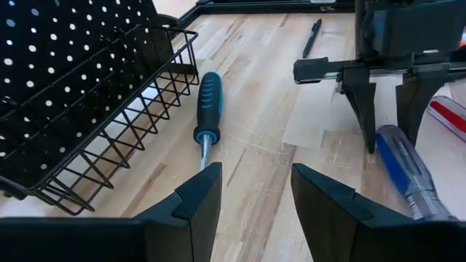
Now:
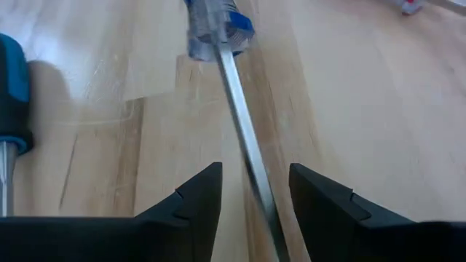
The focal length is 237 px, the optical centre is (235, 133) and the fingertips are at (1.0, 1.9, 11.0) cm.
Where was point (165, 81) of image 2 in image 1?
[313, 142]
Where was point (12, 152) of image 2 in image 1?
[210, 141]
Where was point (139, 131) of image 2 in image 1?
[290, 164]
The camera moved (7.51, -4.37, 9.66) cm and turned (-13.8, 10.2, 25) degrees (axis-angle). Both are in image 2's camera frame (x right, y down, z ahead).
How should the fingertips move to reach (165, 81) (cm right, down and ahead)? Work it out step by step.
In image 1: (313, 142)
Lens distortion: small
Corrected for the turn = (313, 142) rotated by (13.8, -10.2, -25) degrees = (256, 62)
Parallax in x = 256 - 165 = 91 px
Pixels from centre = 256 - 235 = 21 px
Depth = (focal length * move right - pixels from centre * move ahead) / parallax = (237 * 7.51 - 21 * 9.66) / 91 = (1779.87 - 202.86) / 91 = 1577.01 / 91 = 17.3 cm
Right of the camera = (x - centre x) * depth / focal length = (165 - 235) * 17.3 / 237 = -5.1 cm
Down from the camera = (y - centre y) * depth / focal length = (81 - 133) * 17.3 / 237 = -3.8 cm
From the fingertips = (right, down, depth) - fingertips = (-5.1, -3.8, 17.3) - (1.0, 1.9, 11.0) = (-6.1, -5.7, 6.3) cm
Between the fingers? no
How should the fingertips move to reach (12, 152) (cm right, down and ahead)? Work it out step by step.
In image 1: (210, 141)
Lens distortion: small
Corrected for the turn = (210, 141) rotated by (13.8, -10.2, -25) degrees = (160, 104)
Parallax in x = 160 - 12 = 148 px
Pixels from centre = 160 - 235 = -75 px
Depth = (focal length * move right - pixels from centre * move ahead) / parallax = (237 * 7.51 - (-75) * 9.66) / 148 = (1779.87 - (-724.5)) / 148 = 2504.37 / 148 = 16.9 cm
Right of the camera ≈ -16.1 cm
Down from the camera ≈ 1.4 cm
From the fingertips = (right, down, depth) - fingertips = (-16.1, 1.4, 16.9) - (1.0, 1.9, 11.0) = (-17.1, -0.5, 5.9) cm
Between the fingers? no
